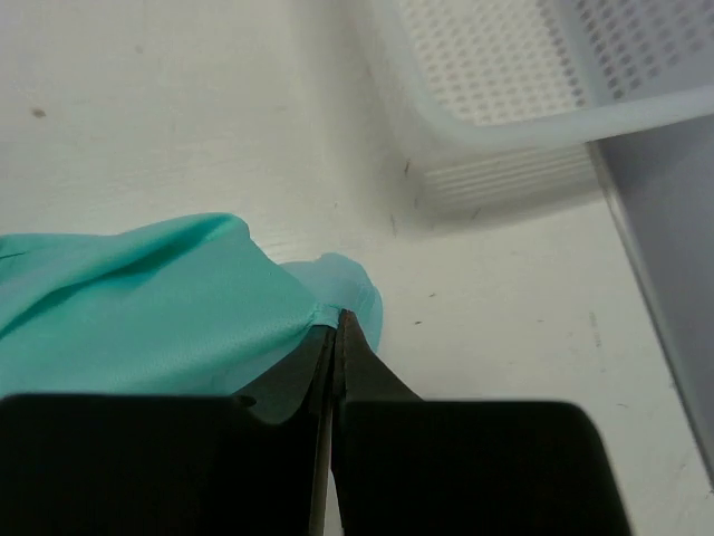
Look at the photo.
Query: As seen in the photo, which lies farther from the camera: point (71, 35) or point (534, 494)?
Result: point (71, 35)
Query: Find the distance between point (684, 413) and the camera.
Result: 0.333 m
Query: So how far is point (71, 35) from point (601, 269)?
Result: 0.403 m
Query: In terms of depth, which comes first from the camera: point (601, 269) or point (143, 128)?
Result: point (143, 128)
Query: Checking: how far is point (214, 208) from my camera right now?
Result: 0.272 m
